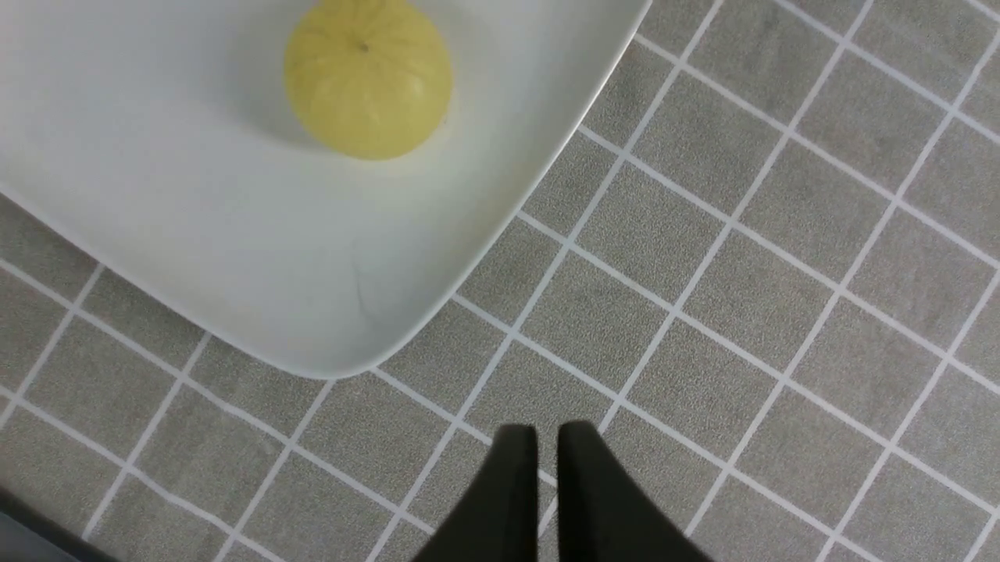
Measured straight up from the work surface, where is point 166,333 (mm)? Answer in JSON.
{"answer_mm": 0}
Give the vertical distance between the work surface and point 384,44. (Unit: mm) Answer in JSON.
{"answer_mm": 52}
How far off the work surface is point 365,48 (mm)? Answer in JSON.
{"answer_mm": 54}
